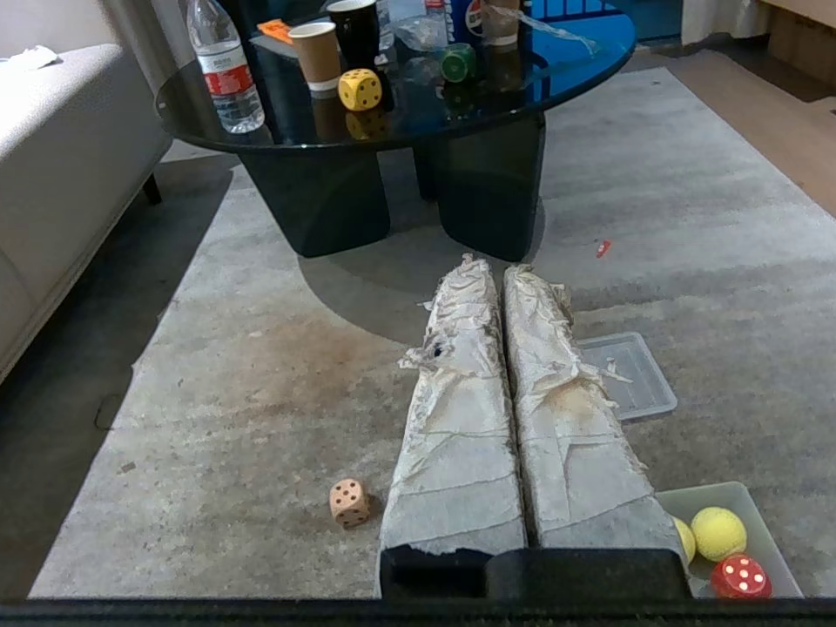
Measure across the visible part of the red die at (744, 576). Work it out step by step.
True size: about 6.1 cm
Endpoints: (711, 576), (766, 576)
Size in the image = 766 - 711 = 55 px
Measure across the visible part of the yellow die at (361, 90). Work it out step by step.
True size: about 6.6 cm
Endpoints: (339, 90), (381, 90)
Size in the image = 381 - 339 = 42 px
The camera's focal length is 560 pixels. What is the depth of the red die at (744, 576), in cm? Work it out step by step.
Depth = focal length * true size / size in the image = 560 * 6.1 / 55 = 62.1 cm
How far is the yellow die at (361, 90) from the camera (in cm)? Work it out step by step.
Depth = focal length * true size / size in the image = 560 * 6.6 / 42 = 88.0 cm
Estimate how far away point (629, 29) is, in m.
1.025
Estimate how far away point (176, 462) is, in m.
0.953
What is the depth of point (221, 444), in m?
0.969
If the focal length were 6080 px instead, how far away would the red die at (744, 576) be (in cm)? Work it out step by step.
Depth = focal length * true size / size in the image = 6080 * 6.1 / 55 = 674.3 cm
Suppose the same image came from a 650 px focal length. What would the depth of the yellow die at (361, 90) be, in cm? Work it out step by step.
Depth = focal length * true size / size in the image = 650 * 6.6 / 42 = 102.1 cm
